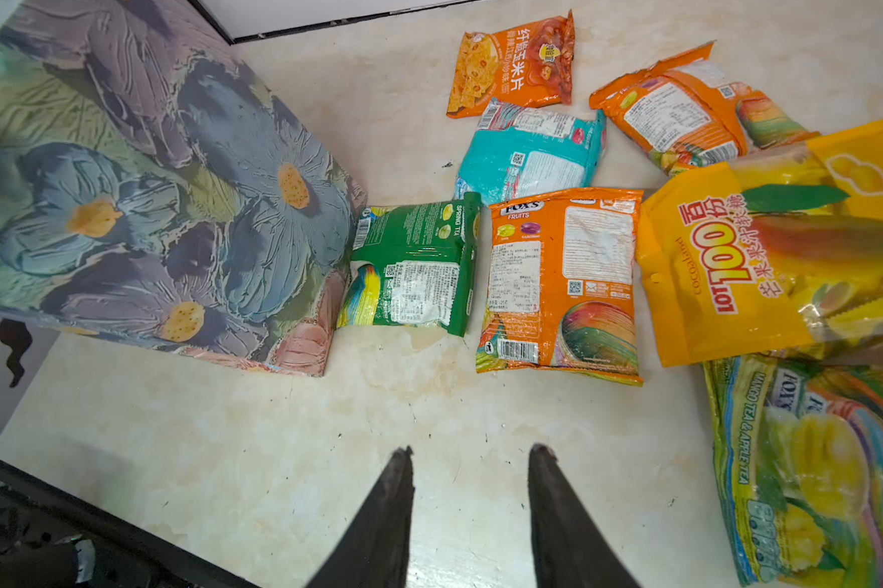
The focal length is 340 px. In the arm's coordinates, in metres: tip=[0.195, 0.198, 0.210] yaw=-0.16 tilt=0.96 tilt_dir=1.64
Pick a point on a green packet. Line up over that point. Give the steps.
Green packet: pixel (413, 256)
Going straight down, the gripper lands at: (540, 454)
Offset right in the picture: about -0.102 m
Offset up in the picture: about 0.161 m
Picture right, in the arm's axes = (cos(yaw), sin(yaw)) = (cos(-0.16), sin(-0.16)) = (0.987, -0.159)
Picture up, in the arm's axes = (-sin(yaw), cos(yaw)) = (0.159, 0.987)
Move = offset right * picture right + offset up * picture up = -0.102 * (0.987, -0.159) + 0.161 * (0.159, 0.987) = (-0.075, 0.175) m
Target = tip + move = (0.195, 0.198) + (-0.075, 0.175) = (0.120, 0.373) m
Distance to move = sqrt((-0.075)^2 + 0.175^2) = 0.190 m
Lined up before moving (within 0.02 m)? 0.190 >= 0.02, so no
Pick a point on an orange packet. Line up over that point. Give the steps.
Orange packet: pixel (513, 64)
Going straight down, the gripper lands at: (540, 454)
Offset right in the picture: about 0.010 m (measured in the arm's xy plane; from this camera angle, the point appears left of the landing spot)
Offset up in the picture: about 0.397 m
Picture right, in the arm's axes = (cos(yaw), sin(yaw)) = (cos(-0.16), sin(-0.16)) = (0.987, -0.159)
Picture up, in the arm's axes = (-sin(yaw), cos(yaw)) = (0.159, 0.987)
Move = offset right * picture right + offset up * picture up = 0.010 * (0.987, -0.159) + 0.397 * (0.159, 0.987) = (0.073, 0.390) m
Target = tip + move = (0.195, 0.198) + (0.073, 0.390) = (0.268, 0.588) m
Distance to move = sqrt(0.073^2 + 0.390^2) = 0.397 m
Lined up before moving (within 0.02 m)? 0.397 >= 0.02, so no
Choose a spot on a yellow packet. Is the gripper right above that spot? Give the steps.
Yellow packet: pixel (797, 248)
Going straight down, the gripper lands at: (540, 454)
Offset right in the picture: about 0.183 m
Offset up in the picture: about 0.113 m
Picture right, in the arm's axes = (cos(yaw), sin(yaw)) = (cos(-0.16), sin(-0.16)) = (0.987, -0.159)
Picture up, in the arm's axes = (-sin(yaw), cos(yaw)) = (0.159, 0.987)
Move = offset right * picture right + offset up * picture up = 0.183 * (0.987, -0.159) + 0.113 * (0.159, 0.987) = (0.199, 0.082) m
Target = tip + move = (0.195, 0.198) + (0.199, 0.082) = (0.394, 0.280) m
Distance to move = sqrt(0.199^2 + 0.082^2) = 0.215 m
Lined up (within 0.02 m)? 0.215 >= 0.02, so no
